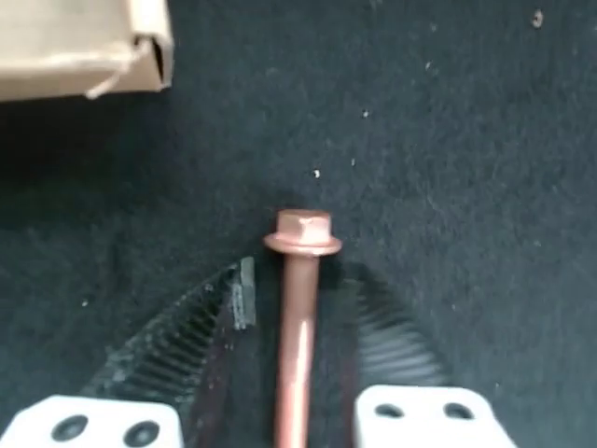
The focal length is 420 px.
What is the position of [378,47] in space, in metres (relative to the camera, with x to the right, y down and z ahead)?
(0.025, -0.049, 0.123)

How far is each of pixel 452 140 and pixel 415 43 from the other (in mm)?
30

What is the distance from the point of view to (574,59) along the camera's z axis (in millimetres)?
129

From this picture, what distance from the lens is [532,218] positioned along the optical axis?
5.28 inches

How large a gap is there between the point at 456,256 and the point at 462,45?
63mm

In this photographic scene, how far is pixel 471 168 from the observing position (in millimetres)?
129

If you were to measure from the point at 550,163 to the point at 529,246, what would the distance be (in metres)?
0.027

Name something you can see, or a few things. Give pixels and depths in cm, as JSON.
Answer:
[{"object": "copper bolt", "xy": [301, 316], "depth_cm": 12.0}]

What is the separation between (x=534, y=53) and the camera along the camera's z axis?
12.7 cm

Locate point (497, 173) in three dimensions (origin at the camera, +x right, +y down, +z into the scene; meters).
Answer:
(0.064, -0.014, 0.131)

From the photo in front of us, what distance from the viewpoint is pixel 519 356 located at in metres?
0.140

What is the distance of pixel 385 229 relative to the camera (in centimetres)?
12.9

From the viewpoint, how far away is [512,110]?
0.424 feet

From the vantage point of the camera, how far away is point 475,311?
0.135 metres
